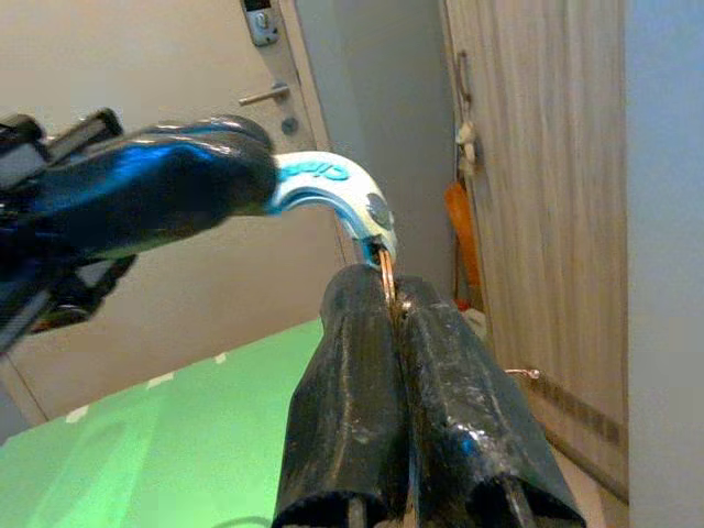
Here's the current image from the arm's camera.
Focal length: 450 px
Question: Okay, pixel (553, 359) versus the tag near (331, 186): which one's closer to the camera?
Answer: the tag near (331, 186)

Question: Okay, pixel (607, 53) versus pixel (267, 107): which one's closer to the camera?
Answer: pixel (607, 53)

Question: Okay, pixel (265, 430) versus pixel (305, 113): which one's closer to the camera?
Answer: pixel (265, 430)

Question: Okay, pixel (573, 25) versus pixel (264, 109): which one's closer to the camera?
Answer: pixel (573, 25)

